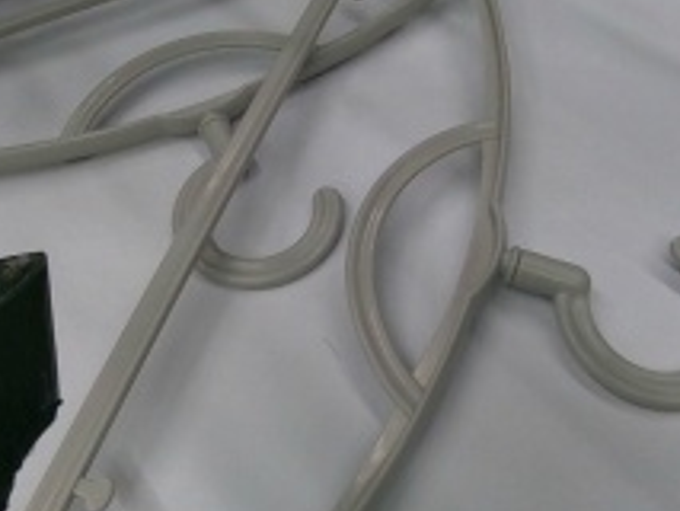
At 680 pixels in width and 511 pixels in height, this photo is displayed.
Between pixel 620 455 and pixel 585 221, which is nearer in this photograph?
pixel 620 455

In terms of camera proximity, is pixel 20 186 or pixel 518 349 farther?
pixel 20 186

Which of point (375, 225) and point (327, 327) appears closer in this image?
point (327, 327)

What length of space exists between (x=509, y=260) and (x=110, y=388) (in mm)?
142

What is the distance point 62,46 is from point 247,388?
0.210m

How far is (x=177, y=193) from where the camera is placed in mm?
278

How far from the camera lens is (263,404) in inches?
8.89

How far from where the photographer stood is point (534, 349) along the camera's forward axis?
0.234m

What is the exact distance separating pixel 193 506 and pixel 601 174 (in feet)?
0.638

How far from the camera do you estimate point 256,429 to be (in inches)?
8.70

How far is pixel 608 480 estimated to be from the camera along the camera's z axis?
209 millimetres

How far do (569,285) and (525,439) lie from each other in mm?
56

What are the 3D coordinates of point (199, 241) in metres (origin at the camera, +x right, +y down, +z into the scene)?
(-0.052, -0.005, 0.255)

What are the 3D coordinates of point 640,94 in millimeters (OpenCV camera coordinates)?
(130, -70, 302)

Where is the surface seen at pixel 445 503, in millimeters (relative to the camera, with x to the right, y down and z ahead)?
(31, 72, 207)

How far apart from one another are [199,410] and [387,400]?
6.1 cm

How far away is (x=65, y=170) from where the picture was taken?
286 millimetres

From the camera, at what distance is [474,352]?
0.768ft

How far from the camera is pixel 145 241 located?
26.4 cm

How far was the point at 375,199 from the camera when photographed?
27.0 cm

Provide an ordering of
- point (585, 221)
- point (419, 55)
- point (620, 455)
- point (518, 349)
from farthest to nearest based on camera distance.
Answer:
point (419, 55), point (585, 221), point (518, 349), point (620, 455)

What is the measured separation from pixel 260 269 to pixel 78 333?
6.8cm

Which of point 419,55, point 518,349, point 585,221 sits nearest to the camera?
point 518,349
